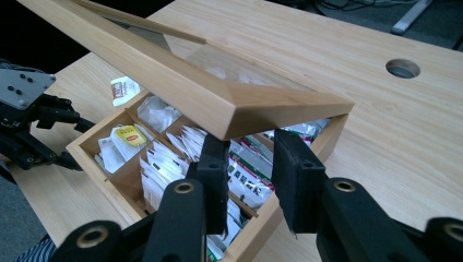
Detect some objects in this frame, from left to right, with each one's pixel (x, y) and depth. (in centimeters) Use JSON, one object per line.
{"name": "yellow tea bag packet", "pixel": [129, 134], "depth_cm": 28.7}
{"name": "white tea packet", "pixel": [153, 192], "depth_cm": 24.6}

